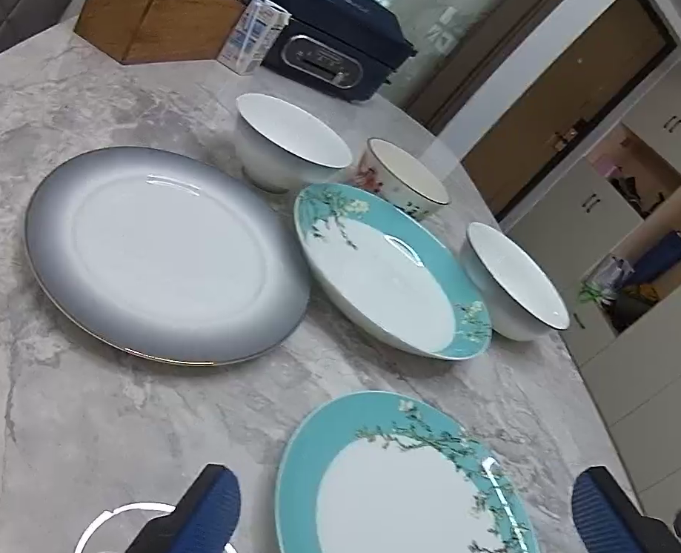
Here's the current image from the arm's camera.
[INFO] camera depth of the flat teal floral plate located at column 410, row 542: 226 mm.
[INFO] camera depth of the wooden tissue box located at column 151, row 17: 435 mm.
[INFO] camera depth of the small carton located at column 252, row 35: 593 mm.
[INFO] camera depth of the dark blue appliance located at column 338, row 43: 711 mm.
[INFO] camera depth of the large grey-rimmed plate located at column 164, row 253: 291 mm.
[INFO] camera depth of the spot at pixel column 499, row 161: 3331 mm.
